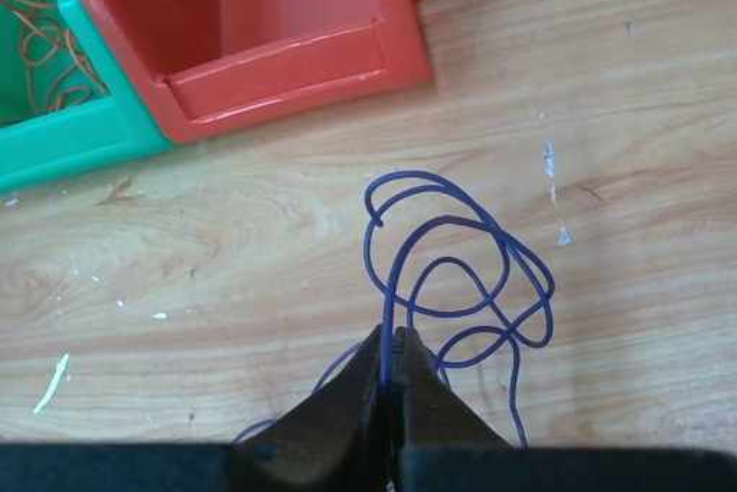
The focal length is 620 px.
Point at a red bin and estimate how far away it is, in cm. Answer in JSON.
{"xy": [254, 18], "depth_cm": 30.0}
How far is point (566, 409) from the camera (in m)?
0.227
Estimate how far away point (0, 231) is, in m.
0.335
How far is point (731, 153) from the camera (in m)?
0.224
